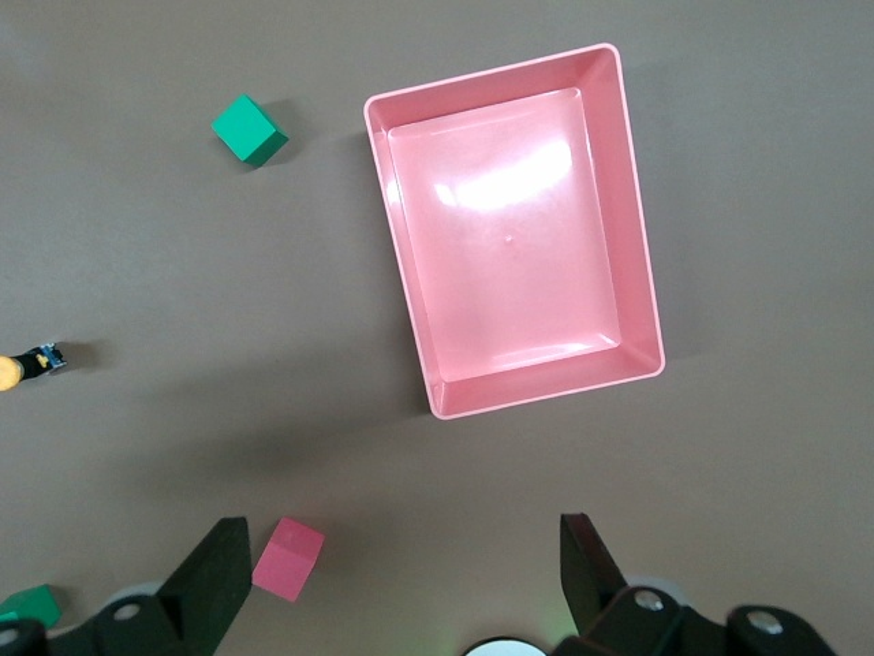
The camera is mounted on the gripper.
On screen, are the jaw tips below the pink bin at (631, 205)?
Yes.
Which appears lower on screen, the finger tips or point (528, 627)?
Point (528, 627).
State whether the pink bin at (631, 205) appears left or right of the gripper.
Right.
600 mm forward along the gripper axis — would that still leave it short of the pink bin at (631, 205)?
No.
